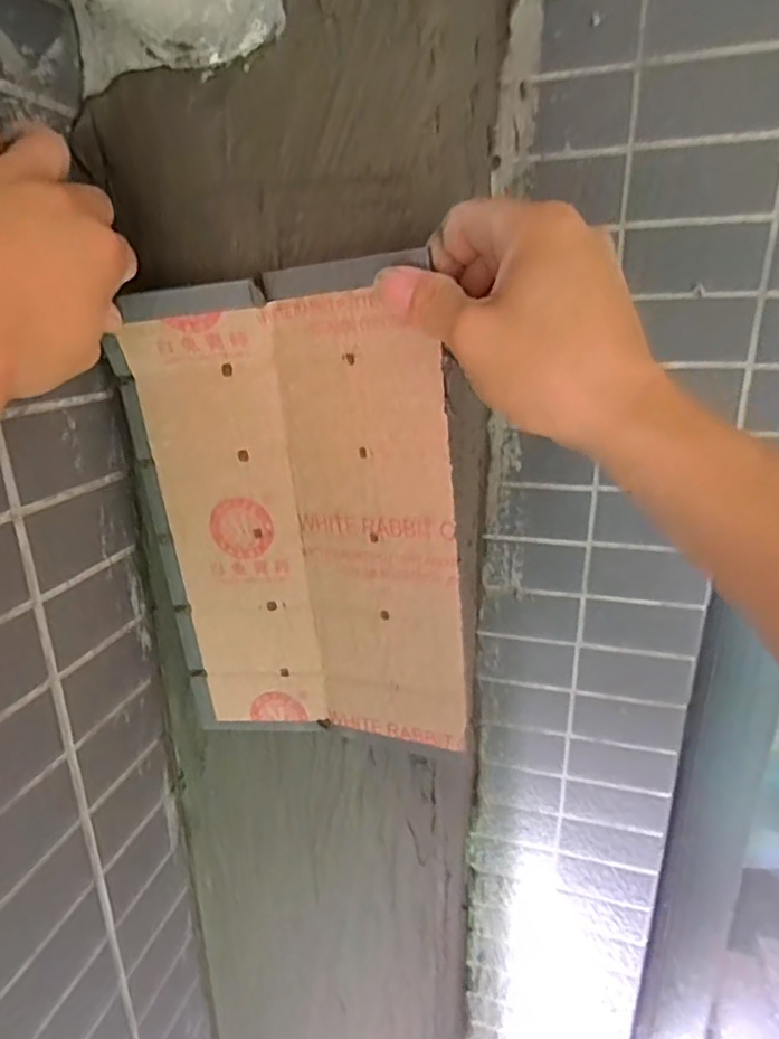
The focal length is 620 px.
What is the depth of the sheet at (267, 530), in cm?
37.2
